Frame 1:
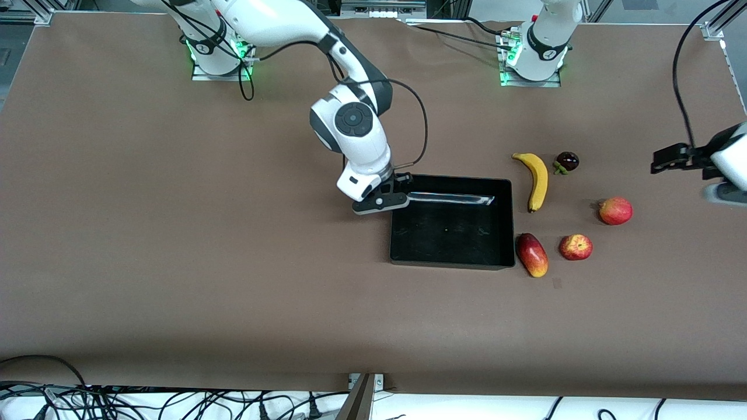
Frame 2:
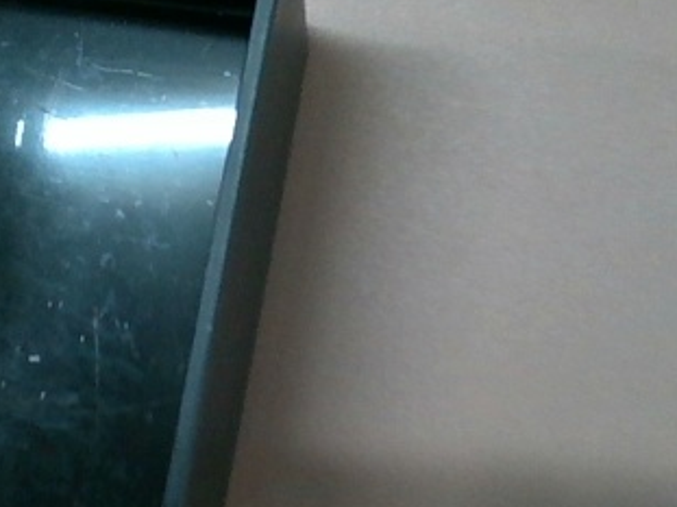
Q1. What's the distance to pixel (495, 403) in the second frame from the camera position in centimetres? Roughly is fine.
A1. 26

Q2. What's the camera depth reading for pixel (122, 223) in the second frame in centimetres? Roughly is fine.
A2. 27

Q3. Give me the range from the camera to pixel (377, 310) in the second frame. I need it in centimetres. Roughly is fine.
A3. 26

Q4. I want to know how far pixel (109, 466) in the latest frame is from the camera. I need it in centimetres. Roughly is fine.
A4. 26

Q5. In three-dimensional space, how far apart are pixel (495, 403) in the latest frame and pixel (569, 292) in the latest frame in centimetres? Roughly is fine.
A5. 4

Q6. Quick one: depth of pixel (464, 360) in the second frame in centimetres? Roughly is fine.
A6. 26

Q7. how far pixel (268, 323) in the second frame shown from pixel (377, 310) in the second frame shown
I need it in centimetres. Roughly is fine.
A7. 3

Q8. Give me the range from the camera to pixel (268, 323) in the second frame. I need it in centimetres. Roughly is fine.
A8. 27

